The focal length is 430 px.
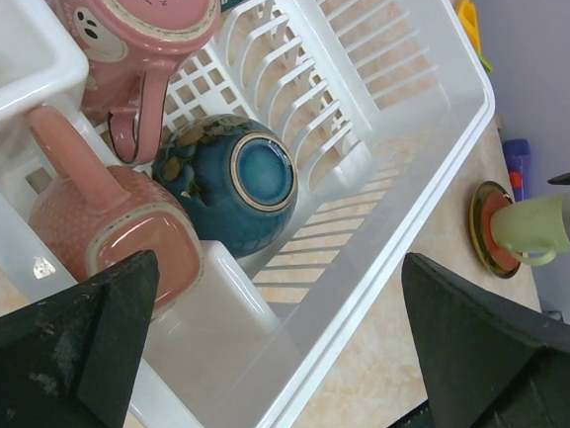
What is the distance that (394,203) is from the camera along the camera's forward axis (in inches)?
13.10

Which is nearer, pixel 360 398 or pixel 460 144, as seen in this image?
pixel 460 144

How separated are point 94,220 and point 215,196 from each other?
12.4 centimetres

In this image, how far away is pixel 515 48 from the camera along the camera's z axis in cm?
78.1

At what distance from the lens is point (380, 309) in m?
0.49

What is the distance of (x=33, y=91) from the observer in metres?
0.20

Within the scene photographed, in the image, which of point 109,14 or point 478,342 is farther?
point 109,14

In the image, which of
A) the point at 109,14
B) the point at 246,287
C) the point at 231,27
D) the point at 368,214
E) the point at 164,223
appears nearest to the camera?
the point at 164,223

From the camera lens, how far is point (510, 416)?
81mm

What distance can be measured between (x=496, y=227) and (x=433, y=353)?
0.58m

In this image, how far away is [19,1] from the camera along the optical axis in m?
0.21

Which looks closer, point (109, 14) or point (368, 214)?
point (109, 14)

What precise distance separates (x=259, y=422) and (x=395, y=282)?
1.116 ft

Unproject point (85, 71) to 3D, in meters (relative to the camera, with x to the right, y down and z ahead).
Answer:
(-0.106, -0.075, 0.222)

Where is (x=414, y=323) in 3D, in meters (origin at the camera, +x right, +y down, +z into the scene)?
(0.041, 0.035, 0.138)

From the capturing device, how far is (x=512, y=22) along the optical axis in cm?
77.8

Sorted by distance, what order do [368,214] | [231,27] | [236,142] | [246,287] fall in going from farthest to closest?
[231,27]
[368,214]
[236,142]
[246,287]

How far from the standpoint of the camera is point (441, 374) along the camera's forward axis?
115 millimetres

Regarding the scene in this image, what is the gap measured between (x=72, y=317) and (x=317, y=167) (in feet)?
1.15

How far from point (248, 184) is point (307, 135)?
0.469ft

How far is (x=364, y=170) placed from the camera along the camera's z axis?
0.42m

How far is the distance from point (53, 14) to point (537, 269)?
85.5cm

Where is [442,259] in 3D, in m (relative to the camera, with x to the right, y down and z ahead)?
(0.212, 0.061, 0.581)
